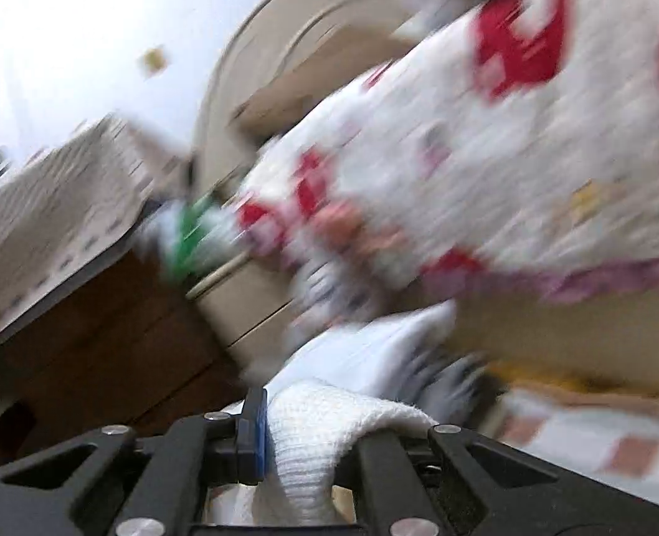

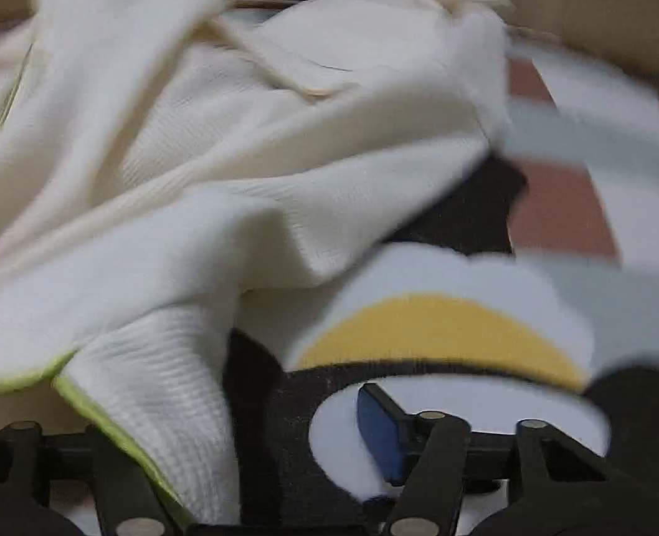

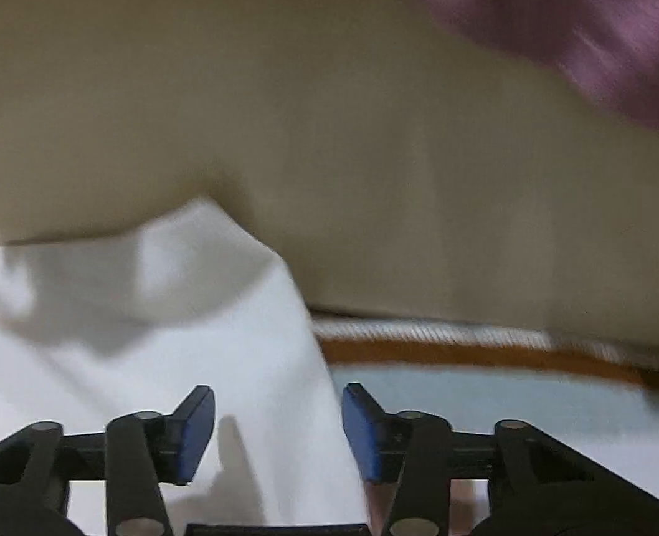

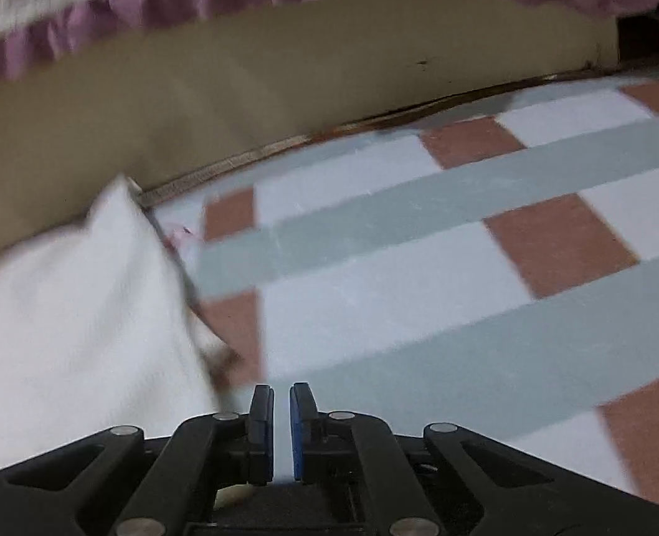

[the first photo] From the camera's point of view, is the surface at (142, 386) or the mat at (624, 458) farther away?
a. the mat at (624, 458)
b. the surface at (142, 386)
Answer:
b
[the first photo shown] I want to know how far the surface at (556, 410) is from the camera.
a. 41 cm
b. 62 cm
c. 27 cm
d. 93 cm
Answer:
b
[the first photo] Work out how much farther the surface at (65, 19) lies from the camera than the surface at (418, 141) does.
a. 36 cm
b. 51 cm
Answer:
b
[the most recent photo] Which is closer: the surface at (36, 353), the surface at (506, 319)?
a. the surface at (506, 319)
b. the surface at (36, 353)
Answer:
a
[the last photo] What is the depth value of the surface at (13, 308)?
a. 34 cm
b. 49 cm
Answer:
a
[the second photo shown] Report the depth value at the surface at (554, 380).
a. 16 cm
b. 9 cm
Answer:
a
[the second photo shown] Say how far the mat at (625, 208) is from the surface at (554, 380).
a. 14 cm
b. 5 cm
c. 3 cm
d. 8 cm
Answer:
a
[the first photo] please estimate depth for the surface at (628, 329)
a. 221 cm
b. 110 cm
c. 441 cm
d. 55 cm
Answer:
d
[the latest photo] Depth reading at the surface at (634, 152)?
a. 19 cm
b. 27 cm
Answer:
b
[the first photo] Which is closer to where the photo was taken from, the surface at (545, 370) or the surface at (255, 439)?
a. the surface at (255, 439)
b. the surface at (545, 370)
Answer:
a
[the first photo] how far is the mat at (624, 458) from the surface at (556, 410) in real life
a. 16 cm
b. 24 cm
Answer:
a
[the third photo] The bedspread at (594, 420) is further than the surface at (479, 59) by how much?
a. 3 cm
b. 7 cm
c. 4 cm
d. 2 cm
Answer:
b
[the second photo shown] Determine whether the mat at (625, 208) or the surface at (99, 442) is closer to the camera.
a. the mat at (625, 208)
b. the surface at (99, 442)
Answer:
b
